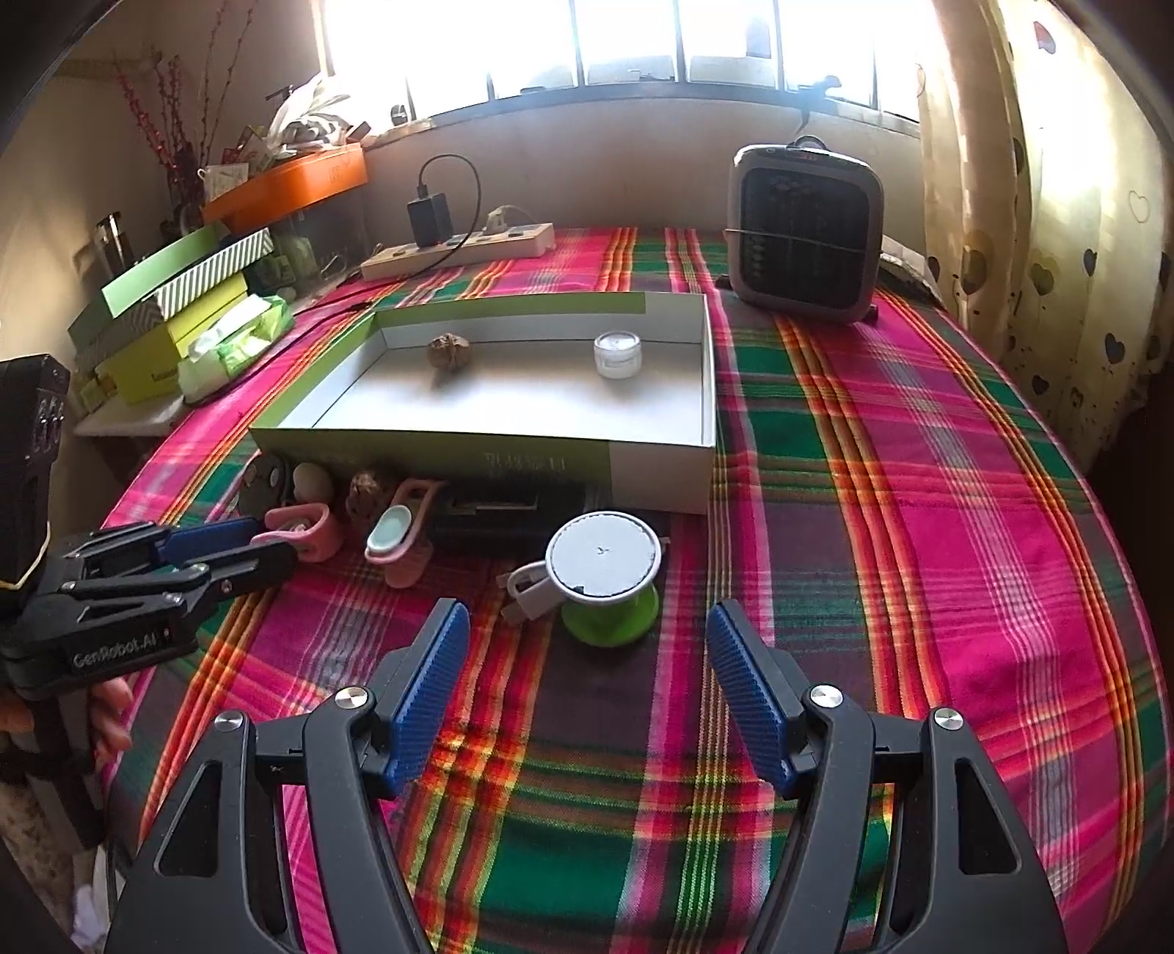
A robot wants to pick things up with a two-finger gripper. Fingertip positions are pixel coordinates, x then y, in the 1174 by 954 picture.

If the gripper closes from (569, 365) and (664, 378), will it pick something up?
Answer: Yes

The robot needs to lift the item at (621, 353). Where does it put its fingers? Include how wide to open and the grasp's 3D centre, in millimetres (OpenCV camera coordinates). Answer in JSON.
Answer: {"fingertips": [[577, 367], [659, 363]], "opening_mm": 47, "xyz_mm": [20, -74, 256]}

